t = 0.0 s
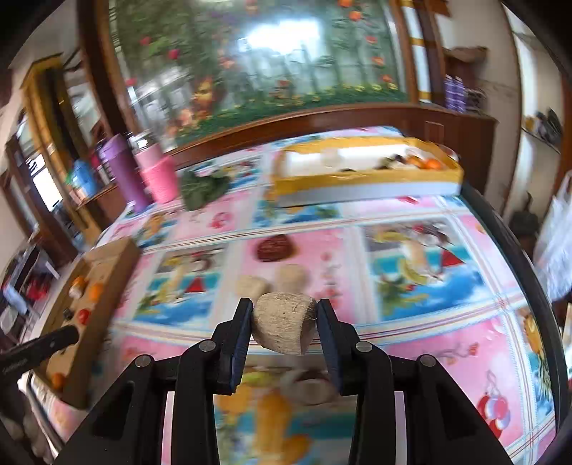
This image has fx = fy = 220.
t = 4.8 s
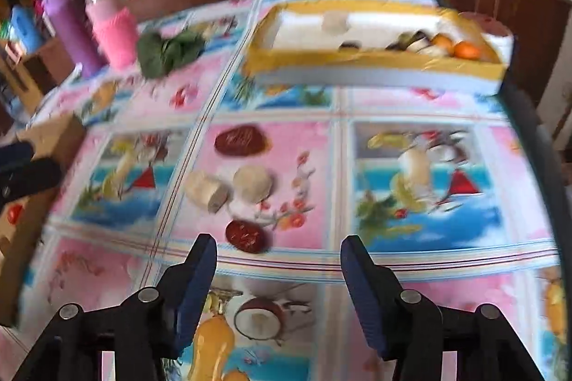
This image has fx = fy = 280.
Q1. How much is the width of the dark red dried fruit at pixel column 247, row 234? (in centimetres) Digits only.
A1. 2.2

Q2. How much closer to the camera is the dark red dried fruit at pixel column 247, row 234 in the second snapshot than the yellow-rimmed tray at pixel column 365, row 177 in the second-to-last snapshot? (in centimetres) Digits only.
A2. 7.1

